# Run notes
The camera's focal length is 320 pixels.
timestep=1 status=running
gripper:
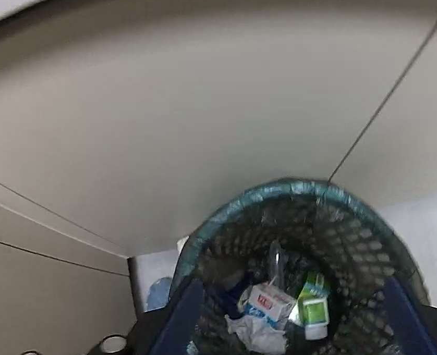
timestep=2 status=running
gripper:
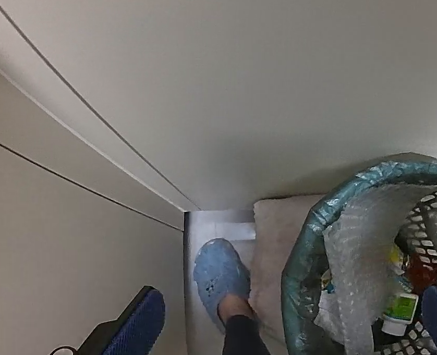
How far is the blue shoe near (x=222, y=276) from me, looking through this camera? 69.2 centimeters
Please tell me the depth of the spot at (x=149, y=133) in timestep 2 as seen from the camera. 32.4 centimeters
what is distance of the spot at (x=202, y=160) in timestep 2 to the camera 40.5 centimeters
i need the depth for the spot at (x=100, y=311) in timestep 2 35.7 centimeters
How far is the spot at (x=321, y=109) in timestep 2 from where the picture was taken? 25.2 centimeters
